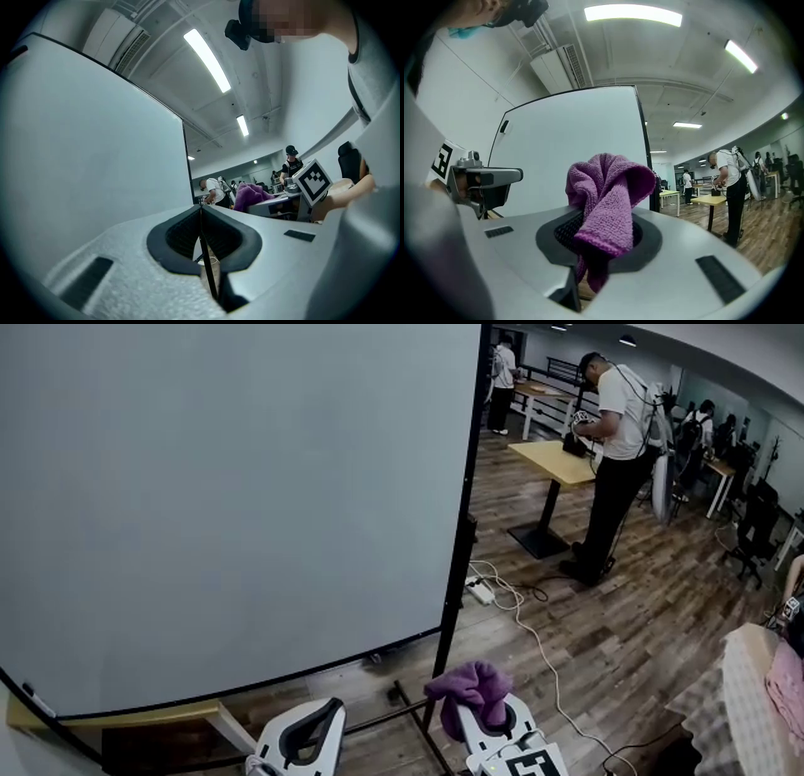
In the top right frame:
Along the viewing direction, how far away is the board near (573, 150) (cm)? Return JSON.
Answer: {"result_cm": 45.3}
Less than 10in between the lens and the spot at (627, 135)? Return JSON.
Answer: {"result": false}
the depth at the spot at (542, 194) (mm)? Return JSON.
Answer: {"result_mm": 417}
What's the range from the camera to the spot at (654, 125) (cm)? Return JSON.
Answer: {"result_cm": 390.9}
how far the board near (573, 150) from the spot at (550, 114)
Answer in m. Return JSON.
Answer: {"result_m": 0.314}
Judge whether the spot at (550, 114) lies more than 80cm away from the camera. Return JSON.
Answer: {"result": false}
